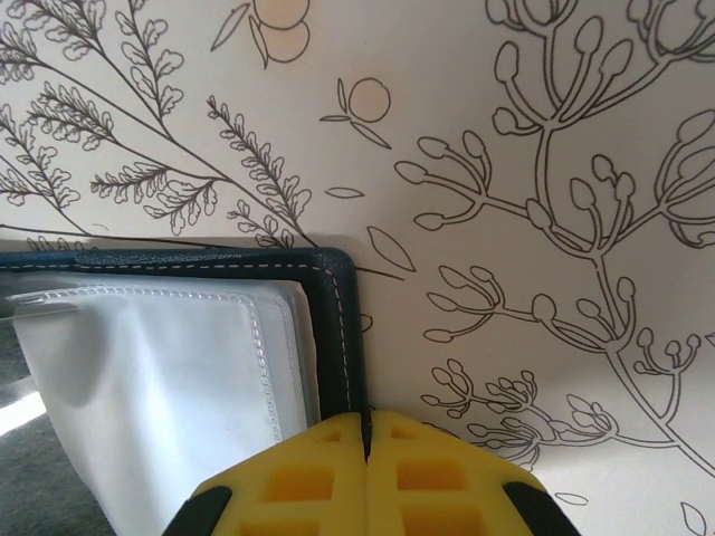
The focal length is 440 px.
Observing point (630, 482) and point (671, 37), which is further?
point (630, 482)

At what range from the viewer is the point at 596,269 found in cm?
7.5

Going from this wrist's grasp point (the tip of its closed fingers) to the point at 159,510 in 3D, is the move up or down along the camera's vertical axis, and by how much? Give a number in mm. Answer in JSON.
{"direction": "down", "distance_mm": 28}

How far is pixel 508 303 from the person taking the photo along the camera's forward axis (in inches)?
3.14

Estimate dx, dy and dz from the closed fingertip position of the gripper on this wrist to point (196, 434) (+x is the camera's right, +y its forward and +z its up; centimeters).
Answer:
(-3.8, 0.5, -0.2)

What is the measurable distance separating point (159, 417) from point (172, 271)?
3.5 centimetres

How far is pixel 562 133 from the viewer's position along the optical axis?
6.7 cm

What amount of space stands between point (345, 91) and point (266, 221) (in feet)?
0.09

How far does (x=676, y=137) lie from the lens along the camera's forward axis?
2.55 inches

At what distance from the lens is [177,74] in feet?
0.24

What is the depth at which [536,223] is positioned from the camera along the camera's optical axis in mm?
73

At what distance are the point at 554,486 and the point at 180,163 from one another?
102 millimetres

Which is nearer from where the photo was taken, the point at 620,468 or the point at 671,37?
the point at 671,37

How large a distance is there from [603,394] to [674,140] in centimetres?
4.8

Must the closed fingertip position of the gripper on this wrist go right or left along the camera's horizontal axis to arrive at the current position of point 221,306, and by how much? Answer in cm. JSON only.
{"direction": "left", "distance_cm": 2.7}

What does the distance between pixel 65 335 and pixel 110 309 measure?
15mm

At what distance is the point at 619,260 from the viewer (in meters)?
0.07

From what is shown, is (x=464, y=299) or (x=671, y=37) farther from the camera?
(x=464, y=299)

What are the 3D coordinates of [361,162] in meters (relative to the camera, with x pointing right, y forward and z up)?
(0.000, 0.074, 0.018)

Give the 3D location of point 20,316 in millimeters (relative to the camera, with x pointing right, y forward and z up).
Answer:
(-72, 91, -10)

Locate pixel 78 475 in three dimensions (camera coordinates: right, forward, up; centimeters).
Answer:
(-7.3, 11.2, -5.4)

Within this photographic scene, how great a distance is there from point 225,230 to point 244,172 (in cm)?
1.2

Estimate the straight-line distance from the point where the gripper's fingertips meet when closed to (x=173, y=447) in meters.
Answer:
0.05

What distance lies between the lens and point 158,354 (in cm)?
9.0

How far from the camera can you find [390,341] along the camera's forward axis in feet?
0.29
